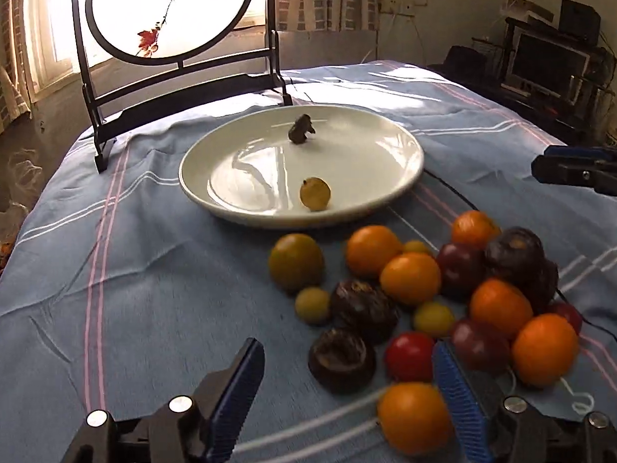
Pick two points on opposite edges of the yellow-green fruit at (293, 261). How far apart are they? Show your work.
Actual size ≈ 3.7 cm
Edges: (269, 270), (322, 252)
Size in the image = √((322 − 269)² + (270 − 252)²) = 56 px
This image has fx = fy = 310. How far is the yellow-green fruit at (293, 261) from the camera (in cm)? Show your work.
Distance from the camera = focal length × actual size / size in the image = 310 × 3.7 / 56 = 20.5 cm
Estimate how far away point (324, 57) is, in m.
1.08
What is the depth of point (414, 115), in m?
0.48
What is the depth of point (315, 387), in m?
0.17
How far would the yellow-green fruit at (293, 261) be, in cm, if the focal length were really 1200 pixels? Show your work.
Distance from the camera = focal length × actual size / size in the image = 1200 × 3.7 / 56 = 79.3 cm
